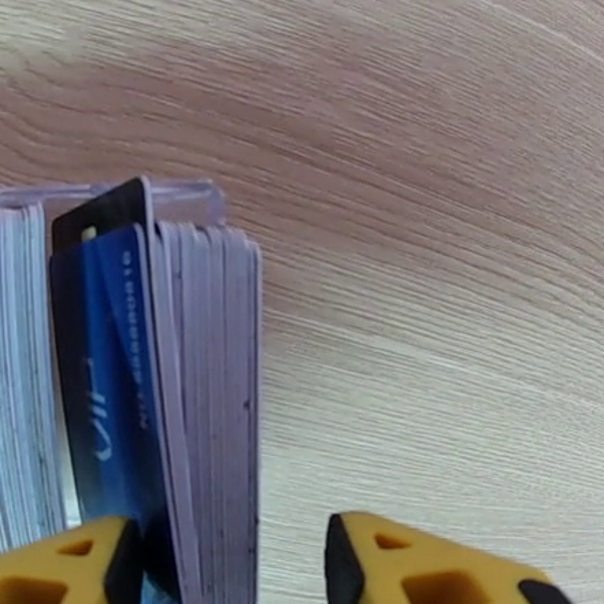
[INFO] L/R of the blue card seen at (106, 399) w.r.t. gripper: left
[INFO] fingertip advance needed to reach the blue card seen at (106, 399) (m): 0.013
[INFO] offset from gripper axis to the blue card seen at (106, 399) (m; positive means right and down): -0.022, -0.021
